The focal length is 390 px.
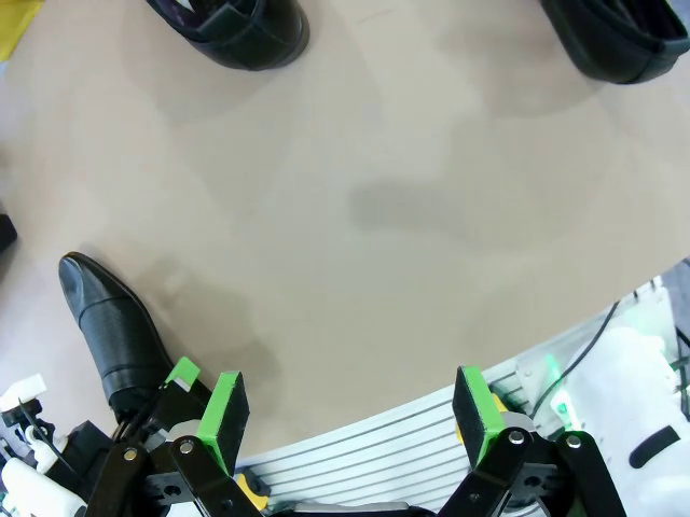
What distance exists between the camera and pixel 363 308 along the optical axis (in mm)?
335

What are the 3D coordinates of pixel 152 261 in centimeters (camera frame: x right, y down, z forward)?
(-19.2, -0.5, 35.9)

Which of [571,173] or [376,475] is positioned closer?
[571,173]

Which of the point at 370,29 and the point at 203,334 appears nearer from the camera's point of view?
the point at 370,29

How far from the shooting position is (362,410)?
380mm

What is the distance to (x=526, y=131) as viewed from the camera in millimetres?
257

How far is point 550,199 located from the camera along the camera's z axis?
0.892 ft

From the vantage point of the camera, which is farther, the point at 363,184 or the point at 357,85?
the point at 363,184

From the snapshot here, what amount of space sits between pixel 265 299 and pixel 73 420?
1.600 ft

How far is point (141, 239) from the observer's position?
1.156ft

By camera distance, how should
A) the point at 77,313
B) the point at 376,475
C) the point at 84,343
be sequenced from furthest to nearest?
the point at 376,475 > the point at 84,343 > the point at 77,313

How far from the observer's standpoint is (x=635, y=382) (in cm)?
34.8

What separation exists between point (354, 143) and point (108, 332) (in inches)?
11.62

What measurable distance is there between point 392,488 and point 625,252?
546mm

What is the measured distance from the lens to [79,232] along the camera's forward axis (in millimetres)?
366

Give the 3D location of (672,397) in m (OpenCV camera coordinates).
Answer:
(0.356, 0.143, 0.299)

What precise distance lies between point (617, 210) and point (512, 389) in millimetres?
307

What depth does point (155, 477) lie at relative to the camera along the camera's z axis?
3.30 inches

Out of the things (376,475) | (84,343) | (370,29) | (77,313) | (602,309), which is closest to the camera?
(370,29)

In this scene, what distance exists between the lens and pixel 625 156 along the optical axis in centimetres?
24.5

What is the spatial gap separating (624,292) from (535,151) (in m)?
0.155

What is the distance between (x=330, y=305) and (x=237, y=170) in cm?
14.0

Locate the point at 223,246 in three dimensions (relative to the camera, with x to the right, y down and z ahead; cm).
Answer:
(-10.8, -1.8, 33.8)
